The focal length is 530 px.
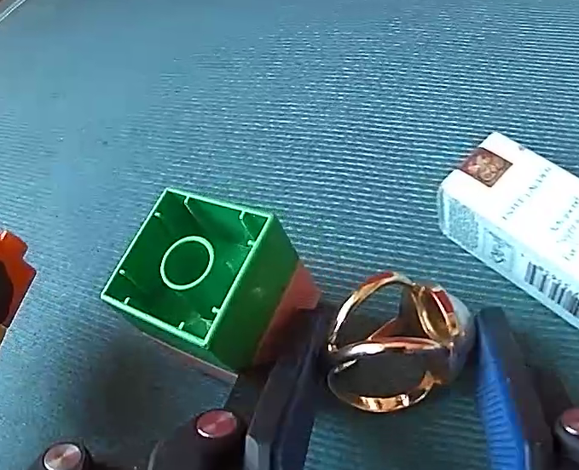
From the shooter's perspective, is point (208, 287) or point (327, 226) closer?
point (208, 287)

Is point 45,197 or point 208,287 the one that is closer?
point 208,287

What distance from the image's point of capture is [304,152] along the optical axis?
0.573 ft

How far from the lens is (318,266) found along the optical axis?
0.147 metres

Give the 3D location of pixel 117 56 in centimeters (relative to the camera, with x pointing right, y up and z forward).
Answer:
(-9.2, 8.9, 25.1)

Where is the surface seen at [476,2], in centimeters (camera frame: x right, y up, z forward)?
(8.0, 10.3, 20.6)

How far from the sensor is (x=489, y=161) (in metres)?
0.122

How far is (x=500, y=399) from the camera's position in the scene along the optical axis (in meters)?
0.084

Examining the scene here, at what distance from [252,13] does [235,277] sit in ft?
0.599

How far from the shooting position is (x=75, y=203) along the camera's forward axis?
191 millimetres

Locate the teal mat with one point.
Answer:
(492, 18)

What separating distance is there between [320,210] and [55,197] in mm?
111

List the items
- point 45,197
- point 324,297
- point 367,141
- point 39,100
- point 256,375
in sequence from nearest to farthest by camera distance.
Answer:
point 256,375
point 324,297
point 367,141
point 45,197
point 39,100

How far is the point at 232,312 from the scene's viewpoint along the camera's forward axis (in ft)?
0.326

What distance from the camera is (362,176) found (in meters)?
0.162

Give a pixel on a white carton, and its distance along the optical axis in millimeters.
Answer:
[564,260], 102 millimeters

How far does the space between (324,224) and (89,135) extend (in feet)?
0.397

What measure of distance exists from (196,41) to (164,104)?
46 millimetres

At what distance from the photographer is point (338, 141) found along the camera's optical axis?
174 millimetres
